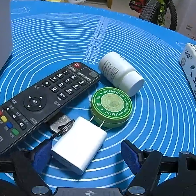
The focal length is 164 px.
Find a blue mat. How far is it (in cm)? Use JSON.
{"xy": [167, 126], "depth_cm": 20.1}
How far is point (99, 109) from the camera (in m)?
0.181
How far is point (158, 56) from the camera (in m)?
0.309
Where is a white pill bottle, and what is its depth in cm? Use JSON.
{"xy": [120, 75], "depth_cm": 20.5}
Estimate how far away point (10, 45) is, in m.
0.227
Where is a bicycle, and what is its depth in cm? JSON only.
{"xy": [158, 1], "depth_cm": 54.8}
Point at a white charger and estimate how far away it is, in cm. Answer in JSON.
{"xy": [79, 146], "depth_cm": 14.7}
